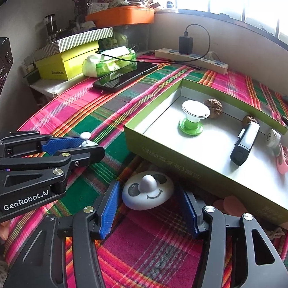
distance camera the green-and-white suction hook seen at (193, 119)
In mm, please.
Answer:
148 millimeters
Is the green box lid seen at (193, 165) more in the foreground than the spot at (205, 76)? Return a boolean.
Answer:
True
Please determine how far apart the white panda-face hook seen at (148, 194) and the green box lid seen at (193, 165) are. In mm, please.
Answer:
41 millimeters
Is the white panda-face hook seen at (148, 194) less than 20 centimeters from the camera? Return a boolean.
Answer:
True
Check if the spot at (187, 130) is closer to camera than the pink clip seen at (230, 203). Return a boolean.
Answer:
False
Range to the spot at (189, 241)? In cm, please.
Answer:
8.9 centimeters
